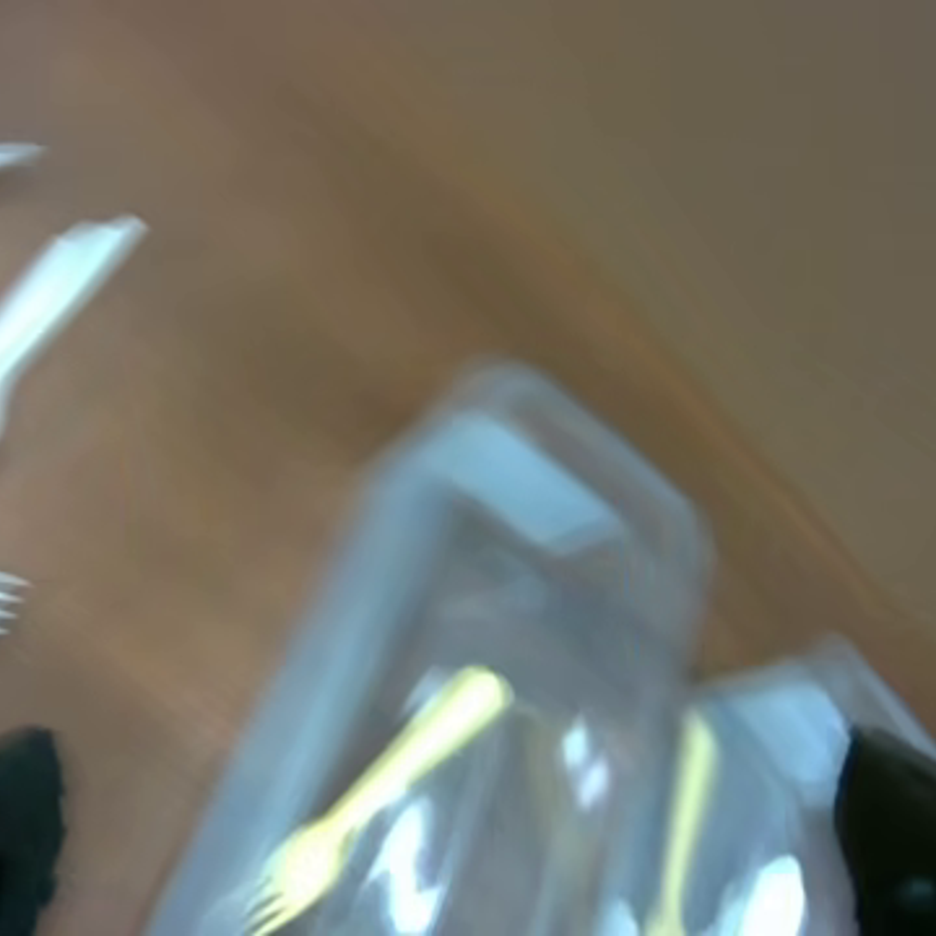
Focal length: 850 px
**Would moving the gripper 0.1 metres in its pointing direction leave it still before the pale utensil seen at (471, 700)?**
Yes

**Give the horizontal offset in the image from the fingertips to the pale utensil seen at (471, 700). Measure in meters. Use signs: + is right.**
+0.009

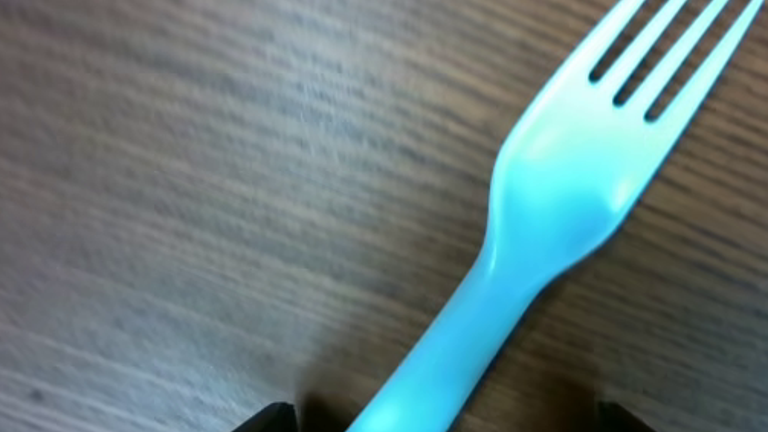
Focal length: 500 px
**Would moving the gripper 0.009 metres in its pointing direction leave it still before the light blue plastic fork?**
Yes

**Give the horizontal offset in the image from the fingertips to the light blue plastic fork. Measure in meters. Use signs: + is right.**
+0.026

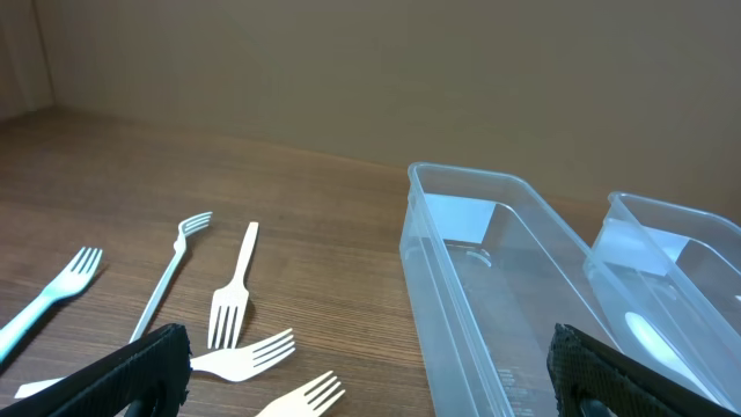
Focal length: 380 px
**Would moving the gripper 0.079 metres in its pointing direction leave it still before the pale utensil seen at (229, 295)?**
Yes

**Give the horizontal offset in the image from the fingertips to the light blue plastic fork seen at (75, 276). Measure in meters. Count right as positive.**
-0.246

